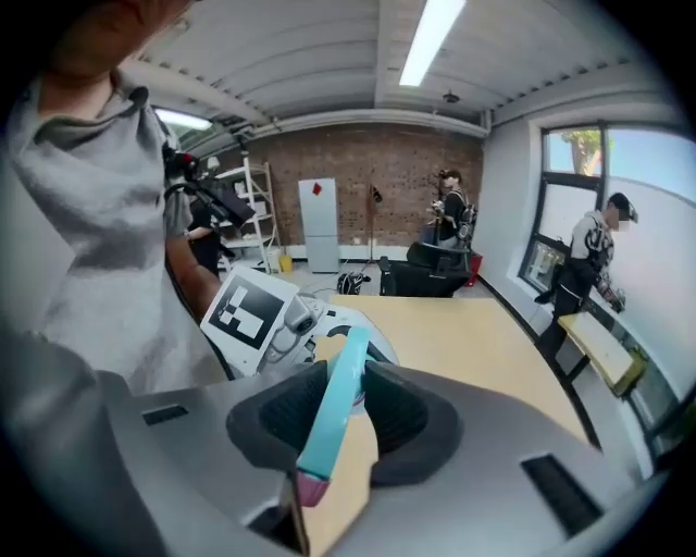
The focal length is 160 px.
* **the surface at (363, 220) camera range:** 296 centimeters
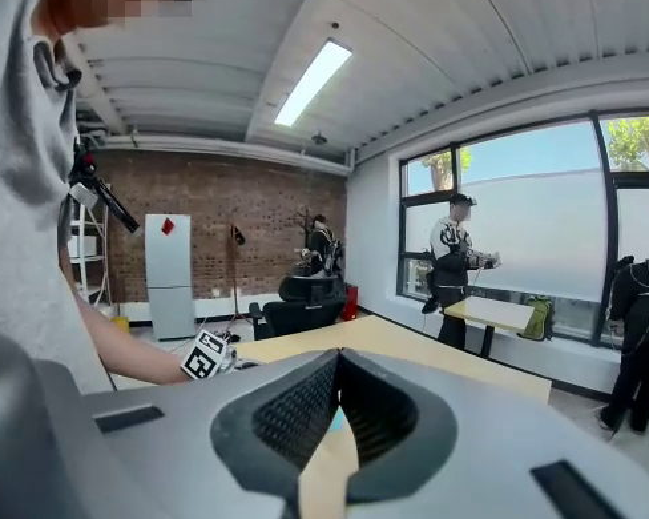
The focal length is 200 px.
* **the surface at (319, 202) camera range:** 367 centimeters
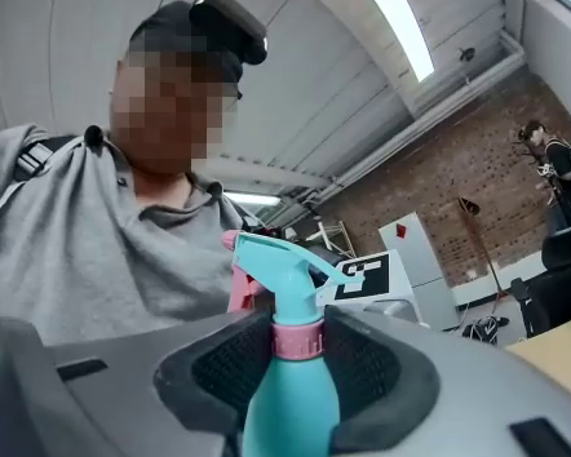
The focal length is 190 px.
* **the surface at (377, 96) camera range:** 193 centimeters
